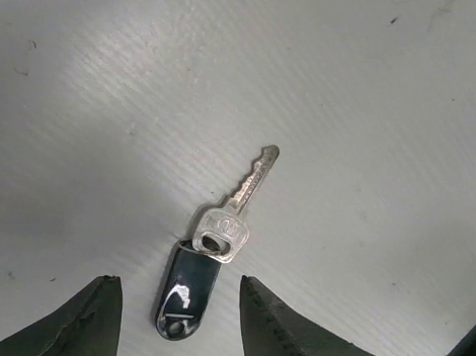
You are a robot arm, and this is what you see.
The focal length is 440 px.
[request] The small key @ (221, 234) on the left side of the tool?
Options: No | Yes
[reply] No
[request] the depth at the small key @ (221, 234)?
Options: 18.1 centimetres | 9.9 centimetres
[reply] 18.1 centimetres
